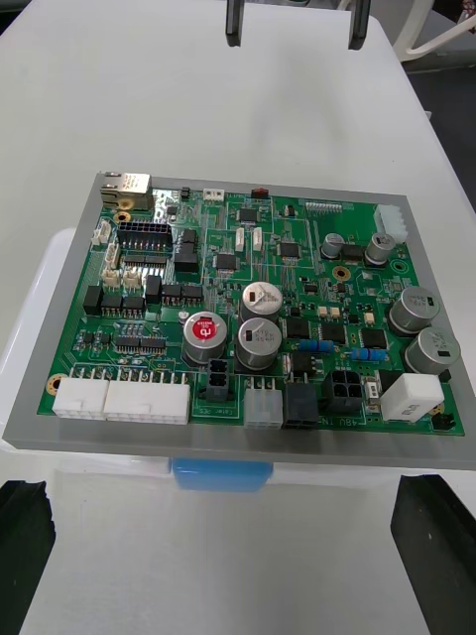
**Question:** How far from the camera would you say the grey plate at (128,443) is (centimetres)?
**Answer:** 14.9 cm

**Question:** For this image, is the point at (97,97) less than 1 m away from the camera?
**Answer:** Yes

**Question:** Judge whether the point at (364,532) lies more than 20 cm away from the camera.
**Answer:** Yes

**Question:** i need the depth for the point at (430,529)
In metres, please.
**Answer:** 0.088 m

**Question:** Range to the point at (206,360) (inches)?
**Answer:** 6.4 in

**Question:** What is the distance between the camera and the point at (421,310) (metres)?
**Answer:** 0.171 m

